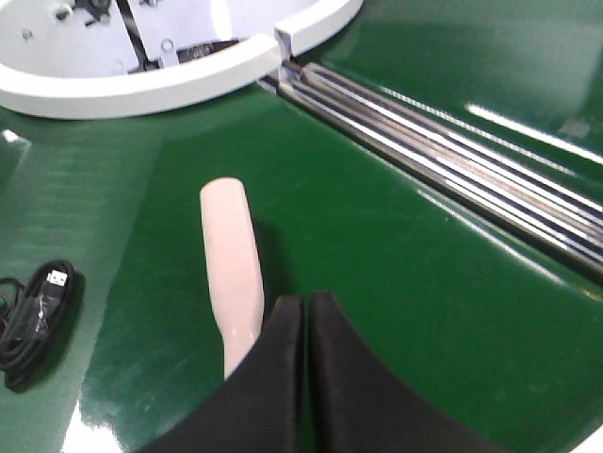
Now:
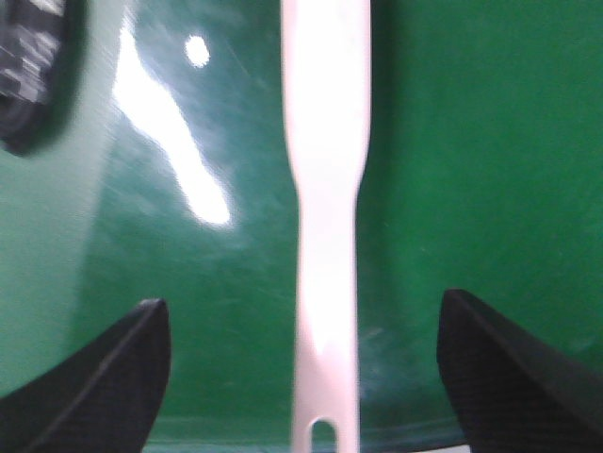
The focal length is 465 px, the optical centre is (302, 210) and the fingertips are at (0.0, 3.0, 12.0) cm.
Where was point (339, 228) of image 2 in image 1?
[249, 341]
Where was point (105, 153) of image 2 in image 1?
[85, 374]
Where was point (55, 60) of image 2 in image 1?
[55, 310]
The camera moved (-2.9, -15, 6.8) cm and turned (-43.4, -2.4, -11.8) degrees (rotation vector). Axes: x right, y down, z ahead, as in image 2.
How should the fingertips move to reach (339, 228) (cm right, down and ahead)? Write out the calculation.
In image 1: (249, 341)
Lens distortion: small
Corrected for the turn = (249, 341) rotated by (43.4, 2.4, 11.8) degrees = (278, -45)
Disparity in y = -45 - 228 = -273 px
Pixels from centre = -45 - 210 = -255 px
Depth = (focal length * move down - pixels from centre * move ahead) / disparity = (465 * (-15) - (-255) * 6.8) / (-273) = (-6975 - (-1734)) / (-273) = -5241 / (-273) = 19.2 cm
Right of the camera = (x - centre x) * depth / focal length = (339 - 302) * 19.2 / 465 = 1.5 cm
Down from the camera = (y - centre y) * depth / focal length = (228 - 210) * 19.2 / 465 = 0.7 cm
From the fingertips = (right, down, depth) - fingertips = (1.5, 0.7, 19.2) - (0.0, 3.0, 12.0) = (1.5, -2.3, 7.2) cm
Between the fingers? no
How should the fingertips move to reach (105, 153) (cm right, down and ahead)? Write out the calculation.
In image 1: (85, 374)
Lens distortion: small
Corrected for the turn = (85, 374) rotated by (43.4, 2.4, 11.8) degrees = (104, -45)
Disparity in y = -45 - 153 = -198 px
Pixels from centre = -45 - 210 = -255 px
Depth = (focal length * move down - pixels from centre * move ahead) / disparity = (465 * (-15) - (-255) * 6.8) / (-198) = (-6975 - (-1734)) / (-198) = -5241 / (-198) = 26.5 cm
Right of the camera = (x - centre x) * depth / focal length = (105 - 302) * 26.5 / 465 = -11.2 cm
Down from the camera = (y - centre y) * depth / focal length = (153 - 210) * 26.5 / 465 = -3.2 cm
From the fingertips = (right, down, depth) - fingertips = (-11.2, -3.2, 26.5) - (0.0, 3.0, 12.0) = (-11.2, -6.2, 14.5) cm
Between the fingers? no
